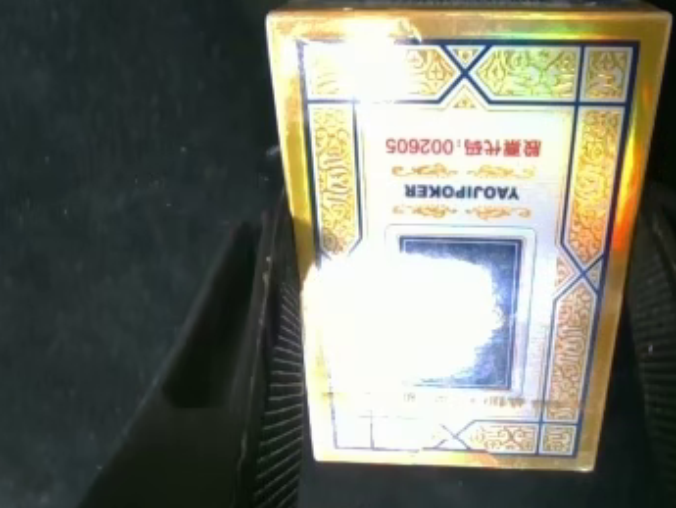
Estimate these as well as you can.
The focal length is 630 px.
In the real scene, pixel 14,59 and the playing-card box near 457,228 are separated by 3.5 in, point to point.
Looking through the camera, pixel 345,505 is about 6.8 in away.
The 3D distance between pixel 89,267 and pixel 579,144 comes to 4.2 in.
Out of pixel 89,267 and the playing-card box near 457,228, closest to the camera is the playing-card box near 457,228.
In this image, the depth of pixel 16,306 is roughly 6.0 in.
Of pixel 14,59 and pixel 579,144, the shallower in depth is pixel 579,144.
From where the picture was taken, pixel 626,110 is about 3.5 in away.
